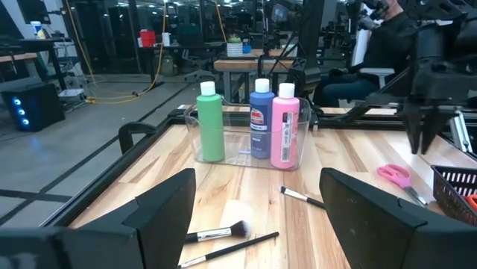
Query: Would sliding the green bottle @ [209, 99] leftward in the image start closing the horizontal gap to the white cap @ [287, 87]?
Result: no
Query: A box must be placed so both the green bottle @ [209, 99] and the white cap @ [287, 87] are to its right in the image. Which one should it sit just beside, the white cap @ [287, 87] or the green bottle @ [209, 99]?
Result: the green bottle
